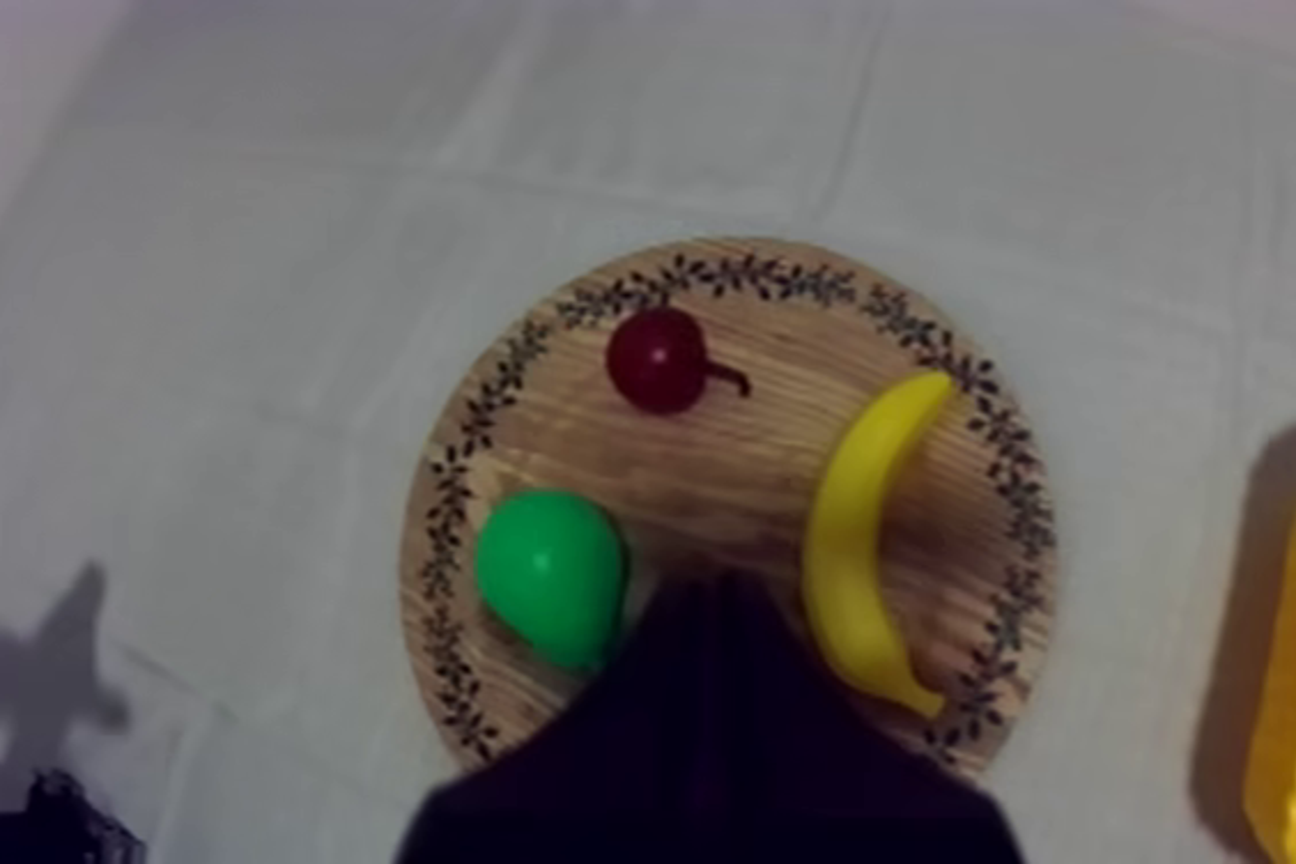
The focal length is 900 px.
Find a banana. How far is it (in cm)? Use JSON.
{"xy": [858, 639], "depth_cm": 35.6}
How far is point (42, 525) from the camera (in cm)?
46.0
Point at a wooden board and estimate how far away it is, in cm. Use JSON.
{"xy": [704, 474], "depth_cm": 41.1}
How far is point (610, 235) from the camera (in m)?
0.453
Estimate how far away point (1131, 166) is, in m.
0.428
